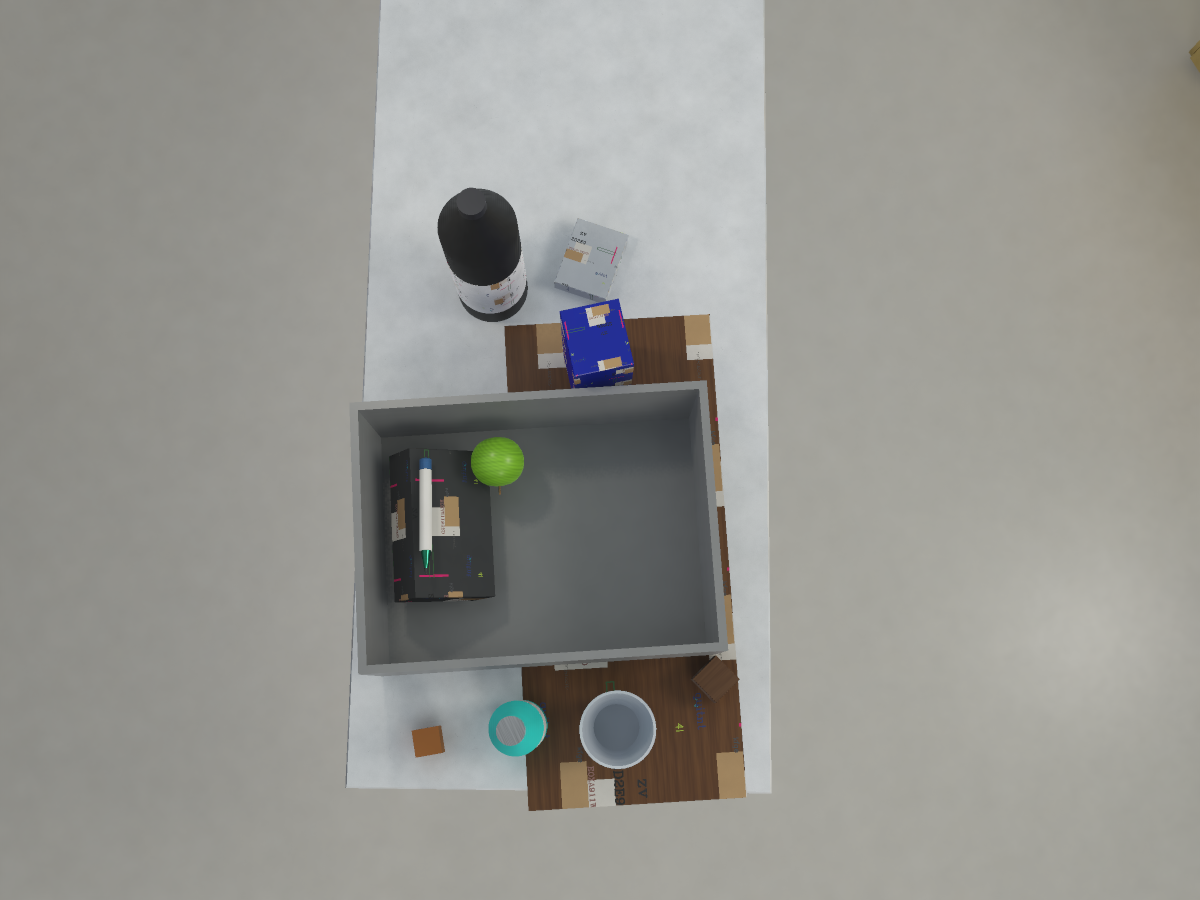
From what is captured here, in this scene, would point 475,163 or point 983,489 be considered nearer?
point 475,163

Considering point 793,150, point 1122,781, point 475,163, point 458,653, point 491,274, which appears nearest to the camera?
point 491,274

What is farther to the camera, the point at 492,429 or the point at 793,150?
the point at 793,150

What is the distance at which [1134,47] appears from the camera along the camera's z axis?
2.674 m

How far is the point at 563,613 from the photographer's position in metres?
1.648

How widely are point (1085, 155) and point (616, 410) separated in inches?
57.84

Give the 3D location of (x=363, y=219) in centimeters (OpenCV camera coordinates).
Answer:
(-45.2, -44.1, 260.7)

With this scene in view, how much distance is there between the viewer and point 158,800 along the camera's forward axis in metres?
2.418

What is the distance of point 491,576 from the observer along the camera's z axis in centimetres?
160.7

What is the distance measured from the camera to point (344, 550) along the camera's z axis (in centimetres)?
249.6

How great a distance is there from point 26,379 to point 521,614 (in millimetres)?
1371

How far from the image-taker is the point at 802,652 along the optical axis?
2.467 m

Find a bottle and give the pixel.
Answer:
(484,253)

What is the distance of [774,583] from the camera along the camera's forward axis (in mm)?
2488

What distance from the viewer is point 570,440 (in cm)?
168.5

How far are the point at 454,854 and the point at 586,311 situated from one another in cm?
127.0

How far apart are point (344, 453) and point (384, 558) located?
2.990ft

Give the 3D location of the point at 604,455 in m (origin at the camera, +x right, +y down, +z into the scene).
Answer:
(0.006, 0.007, 1.682)
